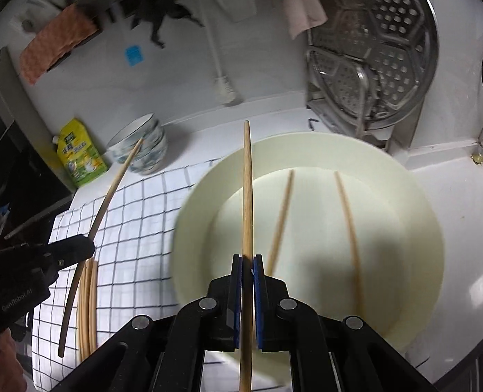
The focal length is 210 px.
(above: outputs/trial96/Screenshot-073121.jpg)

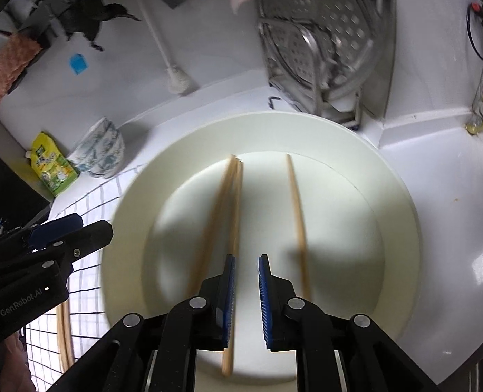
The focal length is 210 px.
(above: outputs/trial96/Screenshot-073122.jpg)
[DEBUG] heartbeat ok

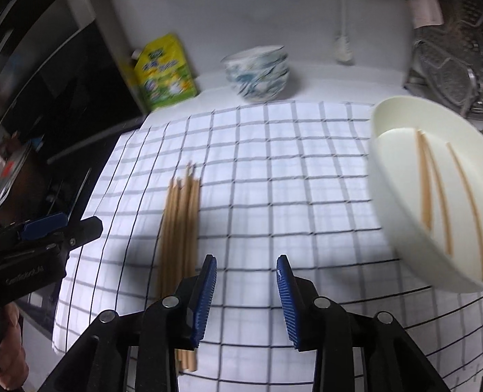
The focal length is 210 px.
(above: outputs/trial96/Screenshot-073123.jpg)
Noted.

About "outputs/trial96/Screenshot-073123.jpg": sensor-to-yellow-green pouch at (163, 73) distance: 421 mm
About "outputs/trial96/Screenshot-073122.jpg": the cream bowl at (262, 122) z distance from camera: 243 mm
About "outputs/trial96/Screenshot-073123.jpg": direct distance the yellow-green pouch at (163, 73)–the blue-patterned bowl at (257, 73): 248 mm
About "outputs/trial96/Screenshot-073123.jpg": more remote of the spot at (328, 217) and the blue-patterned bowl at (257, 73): The blue-patterned bowl at (257, 73)
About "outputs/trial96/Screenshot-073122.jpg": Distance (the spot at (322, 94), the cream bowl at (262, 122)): 92 mm
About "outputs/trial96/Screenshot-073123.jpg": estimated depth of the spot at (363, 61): 376 mm
